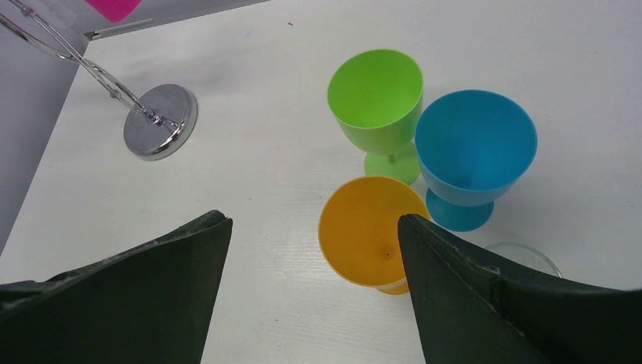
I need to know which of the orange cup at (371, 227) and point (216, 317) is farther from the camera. point (216, 317)
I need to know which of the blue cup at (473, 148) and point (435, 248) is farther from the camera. blue cup at (473, 148)
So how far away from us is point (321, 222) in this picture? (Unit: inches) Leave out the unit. 10.0
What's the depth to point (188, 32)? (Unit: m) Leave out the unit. 0.662
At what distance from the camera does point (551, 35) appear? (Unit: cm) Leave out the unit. 42.2
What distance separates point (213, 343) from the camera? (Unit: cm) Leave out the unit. 41.5
